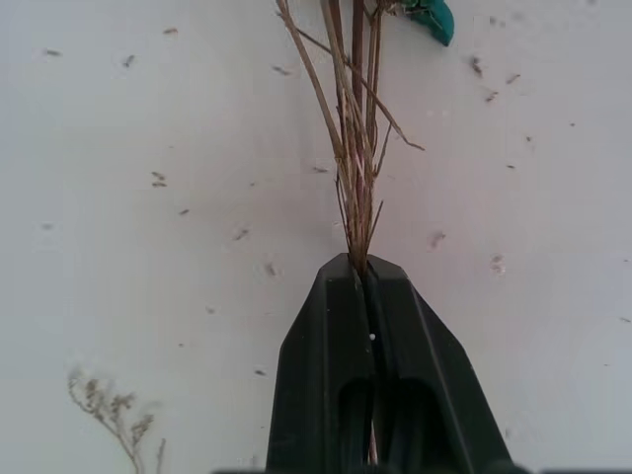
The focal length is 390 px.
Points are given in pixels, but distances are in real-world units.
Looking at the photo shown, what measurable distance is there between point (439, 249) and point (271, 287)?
52mm

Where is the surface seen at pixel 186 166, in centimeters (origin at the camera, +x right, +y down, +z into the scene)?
(-4.0, -2.2, 12.0)

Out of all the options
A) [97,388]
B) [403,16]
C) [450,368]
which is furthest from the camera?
[97,388]

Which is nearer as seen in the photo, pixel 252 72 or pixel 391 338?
pixel 391 338

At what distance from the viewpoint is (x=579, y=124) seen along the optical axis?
11.4 centimetres

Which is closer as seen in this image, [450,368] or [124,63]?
[450,368]

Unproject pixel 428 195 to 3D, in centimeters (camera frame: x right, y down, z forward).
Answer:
(3.3, -1.3, 11.3)

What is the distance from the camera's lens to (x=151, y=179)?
0.121 metres

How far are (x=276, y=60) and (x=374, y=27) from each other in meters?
0.030

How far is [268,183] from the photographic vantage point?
0.386 feet

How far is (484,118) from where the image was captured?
114 mm

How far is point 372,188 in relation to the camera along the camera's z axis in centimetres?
11.1

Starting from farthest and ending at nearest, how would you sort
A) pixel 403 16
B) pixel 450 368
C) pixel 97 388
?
1. pixel 97 388
2. pixel 403 16
3. pixel 450 368

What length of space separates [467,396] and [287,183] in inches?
3.00

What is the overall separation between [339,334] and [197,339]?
7.3 centimetres

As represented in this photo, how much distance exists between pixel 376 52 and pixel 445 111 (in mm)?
26

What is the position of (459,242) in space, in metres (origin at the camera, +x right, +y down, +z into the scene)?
(0.043, 0.001, 0.116)

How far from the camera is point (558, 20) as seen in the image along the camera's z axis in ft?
0.368

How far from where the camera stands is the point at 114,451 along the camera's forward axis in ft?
0.437

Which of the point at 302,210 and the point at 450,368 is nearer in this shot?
the point at 450,368

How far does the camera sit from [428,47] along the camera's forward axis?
11.2cm

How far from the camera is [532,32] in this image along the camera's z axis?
0.113 meters
